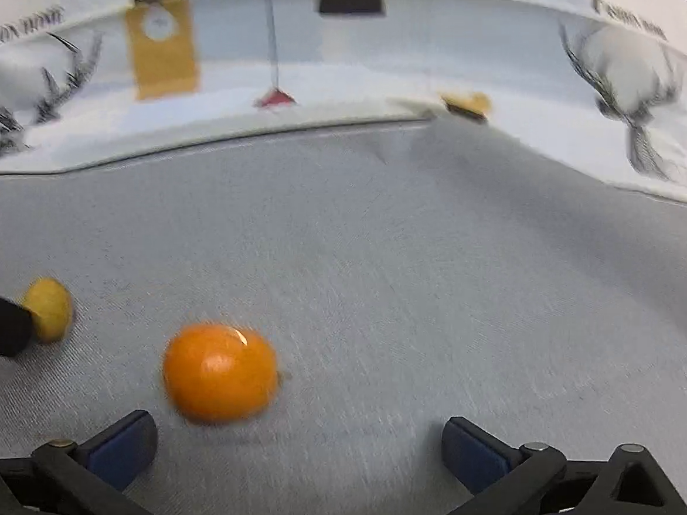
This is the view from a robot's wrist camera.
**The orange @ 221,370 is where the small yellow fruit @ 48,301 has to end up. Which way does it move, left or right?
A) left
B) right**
B

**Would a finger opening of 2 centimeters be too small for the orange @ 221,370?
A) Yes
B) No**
A

